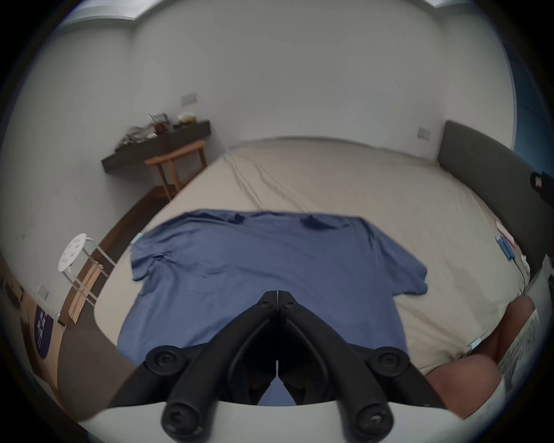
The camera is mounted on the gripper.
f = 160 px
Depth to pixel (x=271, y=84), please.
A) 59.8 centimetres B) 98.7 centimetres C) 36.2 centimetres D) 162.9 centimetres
B
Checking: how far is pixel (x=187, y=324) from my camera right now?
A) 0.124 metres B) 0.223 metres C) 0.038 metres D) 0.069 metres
B
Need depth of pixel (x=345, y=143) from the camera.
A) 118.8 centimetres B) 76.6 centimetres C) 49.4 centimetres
A
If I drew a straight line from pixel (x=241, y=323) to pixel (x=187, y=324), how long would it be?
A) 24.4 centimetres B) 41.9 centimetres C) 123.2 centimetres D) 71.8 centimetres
A
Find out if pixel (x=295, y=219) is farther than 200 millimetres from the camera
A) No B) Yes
B
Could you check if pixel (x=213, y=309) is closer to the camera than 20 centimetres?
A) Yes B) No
B
